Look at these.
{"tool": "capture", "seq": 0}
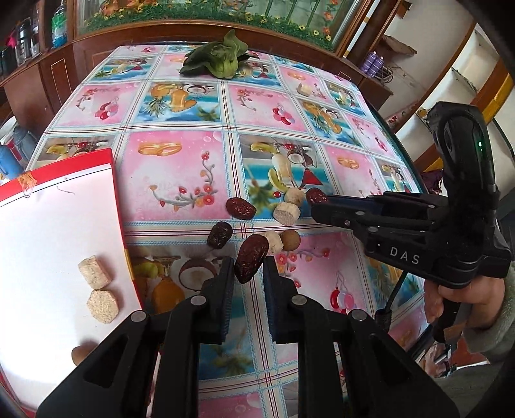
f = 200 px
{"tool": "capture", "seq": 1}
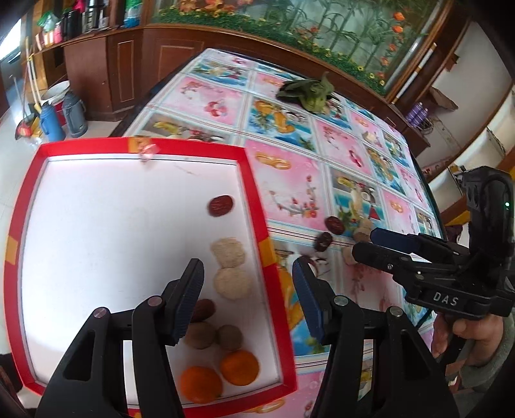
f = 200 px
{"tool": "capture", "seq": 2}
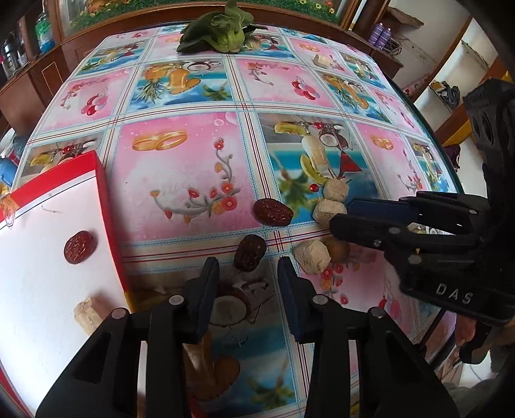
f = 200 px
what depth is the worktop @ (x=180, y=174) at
6.1 inches
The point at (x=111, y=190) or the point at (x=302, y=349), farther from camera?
The point at (x=111, y=190)
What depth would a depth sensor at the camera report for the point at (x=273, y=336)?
4.7 inches
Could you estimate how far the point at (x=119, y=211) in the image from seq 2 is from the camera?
5.3 inches
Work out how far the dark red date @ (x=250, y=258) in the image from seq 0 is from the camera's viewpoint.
4.6 inches
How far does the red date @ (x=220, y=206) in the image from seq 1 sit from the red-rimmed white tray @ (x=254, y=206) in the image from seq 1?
1.4 inches
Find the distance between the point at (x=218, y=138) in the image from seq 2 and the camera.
6.9 inches
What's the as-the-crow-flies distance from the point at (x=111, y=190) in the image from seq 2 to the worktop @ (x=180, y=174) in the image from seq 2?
2.5 inches
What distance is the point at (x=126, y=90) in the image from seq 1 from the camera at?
40.3 inches
